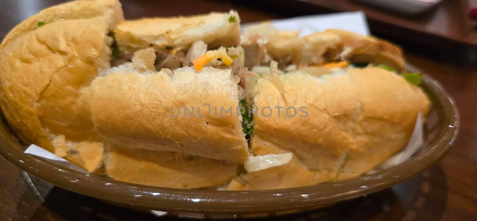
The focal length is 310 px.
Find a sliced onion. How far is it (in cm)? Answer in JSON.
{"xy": [266, 161], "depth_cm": 16.9}
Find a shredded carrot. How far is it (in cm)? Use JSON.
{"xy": [211, 57], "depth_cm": 17.6}
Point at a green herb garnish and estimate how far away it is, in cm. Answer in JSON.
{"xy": [246, 118], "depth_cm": 17.1}
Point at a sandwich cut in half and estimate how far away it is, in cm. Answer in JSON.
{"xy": [325, 107], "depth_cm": 17.1}
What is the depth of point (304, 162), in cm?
18.0
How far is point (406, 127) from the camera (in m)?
0.188
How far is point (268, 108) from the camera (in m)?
0.166
